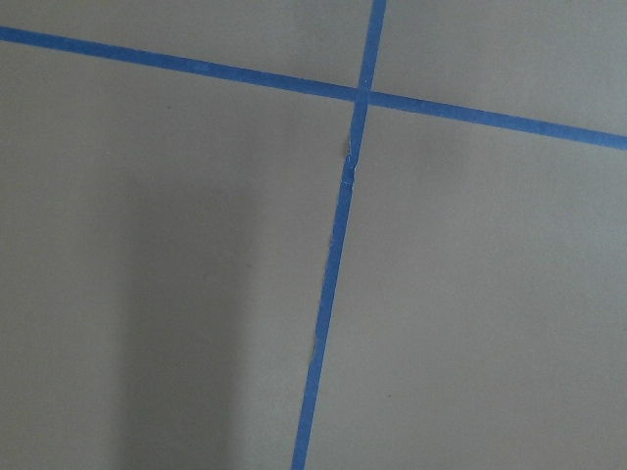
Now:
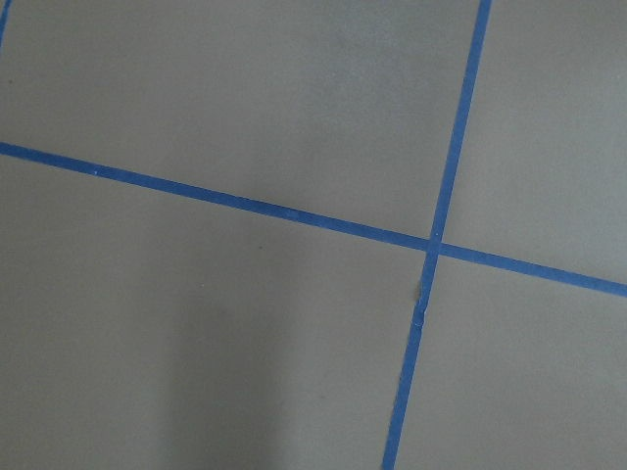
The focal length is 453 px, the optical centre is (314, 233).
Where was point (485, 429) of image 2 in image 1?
[423, 289]
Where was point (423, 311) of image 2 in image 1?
[353, 168]
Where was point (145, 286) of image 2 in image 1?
[44, 157]
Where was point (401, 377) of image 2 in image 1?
[332, 240]
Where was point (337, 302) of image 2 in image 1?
[258, 163]
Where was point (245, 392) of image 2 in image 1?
[165, 265]
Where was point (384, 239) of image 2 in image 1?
[307, 90]
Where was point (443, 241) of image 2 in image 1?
[372, 89]
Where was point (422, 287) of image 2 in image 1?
[351, 142]
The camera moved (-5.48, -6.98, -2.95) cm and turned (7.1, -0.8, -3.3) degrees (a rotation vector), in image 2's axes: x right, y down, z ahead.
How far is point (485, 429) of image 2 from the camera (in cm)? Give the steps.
Same point in image 1: (423, 289)
Lens distortion: small
Without the rotation = (423, 289) rotated by (-7.1, 0.8, 3.3) degrees = (427, 354)
Parallax in y = 354 - 429 = -75 px
Pixels from centre = 354 - 233 = 121 px
Depth = (focal length × move down - pixels from centre × move ahead) / parallax = (453 × (-6.98) - 121 × (-2.95)) / (-75) = (-3161.94 - (-356.95)) / (-75) = -2804.99 / (-75) = 37.4 cm
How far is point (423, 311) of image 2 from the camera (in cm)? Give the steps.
Same point in image 1: (353, 168)
Lens distortion: small
Without the rotation = (353, 168) rotated by (-7.1, 0.8, 3.3) degrees = (361, 227)
Parallax in y = 227 - 311 = -84 px
Pixels from centre = 227 - 233 = -6 px
Depth = (focal length × move down - pixels from centre × move ahead) / parallax = (453 × (-6.98) - (-6) × (-2.95)) / (-84) = (-3161.94 - 17.7) / (-84) = -3179.64 / (-84) = 37.9 cm
